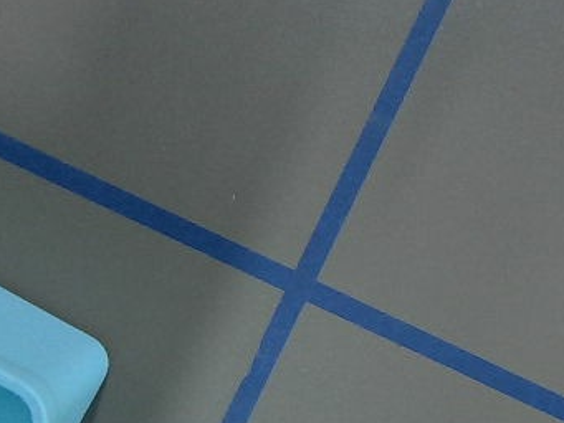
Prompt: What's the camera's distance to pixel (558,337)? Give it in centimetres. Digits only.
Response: 32.7

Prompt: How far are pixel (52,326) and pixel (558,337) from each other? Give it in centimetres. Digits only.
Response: 21.7

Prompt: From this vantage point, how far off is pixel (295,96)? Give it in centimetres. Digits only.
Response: 33.7

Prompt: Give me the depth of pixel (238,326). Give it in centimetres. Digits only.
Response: 33.7

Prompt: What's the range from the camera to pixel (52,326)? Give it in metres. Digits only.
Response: 0.322

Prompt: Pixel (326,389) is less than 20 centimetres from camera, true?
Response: Nope

